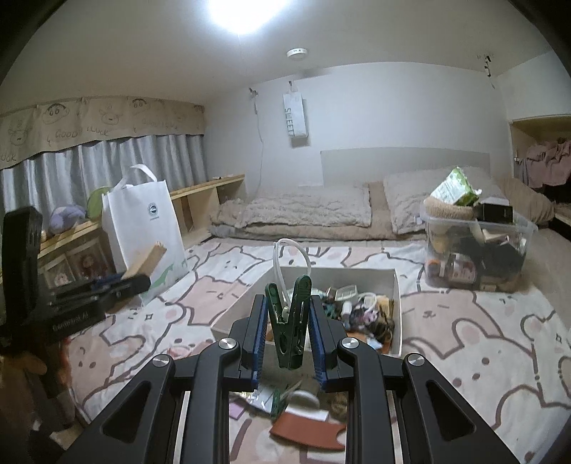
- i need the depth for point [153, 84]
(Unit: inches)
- 31.5 in.
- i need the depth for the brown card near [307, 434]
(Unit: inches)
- 8.8 in.
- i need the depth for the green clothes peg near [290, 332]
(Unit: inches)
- 4.2 in.
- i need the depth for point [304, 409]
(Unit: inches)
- 10.5 in.
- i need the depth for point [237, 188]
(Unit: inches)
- 61.1 in.
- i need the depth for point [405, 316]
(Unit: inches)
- 17.8 in.
